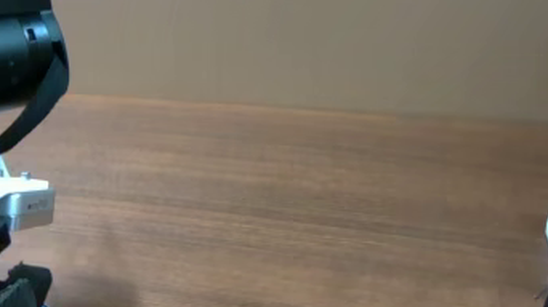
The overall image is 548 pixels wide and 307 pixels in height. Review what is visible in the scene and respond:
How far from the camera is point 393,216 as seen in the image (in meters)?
0.44

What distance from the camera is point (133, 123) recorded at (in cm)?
61.7

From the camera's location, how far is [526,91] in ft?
1.90

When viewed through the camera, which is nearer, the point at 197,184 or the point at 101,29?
the point at 197,184

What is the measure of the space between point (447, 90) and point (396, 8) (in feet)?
0.38

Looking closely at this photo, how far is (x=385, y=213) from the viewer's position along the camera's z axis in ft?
1.46

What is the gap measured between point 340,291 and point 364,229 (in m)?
0.07

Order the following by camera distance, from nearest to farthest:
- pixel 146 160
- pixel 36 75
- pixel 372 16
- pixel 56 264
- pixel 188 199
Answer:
pixel 36 75, pixel 56 264, pixel 188 199, pixel 146 160, pixel 372 16

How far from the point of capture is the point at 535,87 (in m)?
0.57

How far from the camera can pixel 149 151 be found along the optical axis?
0.56m

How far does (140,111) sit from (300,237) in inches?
12.59

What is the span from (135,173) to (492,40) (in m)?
0.41

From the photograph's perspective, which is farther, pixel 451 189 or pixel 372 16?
pixel 372 16

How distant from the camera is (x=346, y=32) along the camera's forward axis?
0.59 m

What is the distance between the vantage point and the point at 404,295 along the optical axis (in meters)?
0.36

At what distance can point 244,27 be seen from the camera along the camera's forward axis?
61.3cm

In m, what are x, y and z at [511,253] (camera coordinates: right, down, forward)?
(0.181, 0.076, 0.394)

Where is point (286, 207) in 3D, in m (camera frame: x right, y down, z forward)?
(0.011, 0.046, 0.457)

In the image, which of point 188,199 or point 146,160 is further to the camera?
point 146,160

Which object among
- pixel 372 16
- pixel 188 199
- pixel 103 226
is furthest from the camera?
pixel 372 16

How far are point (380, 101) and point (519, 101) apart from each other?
6.23 inches

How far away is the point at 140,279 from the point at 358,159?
24.8 centimetres

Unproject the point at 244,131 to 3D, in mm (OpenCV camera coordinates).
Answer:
(-33, -25, 591)
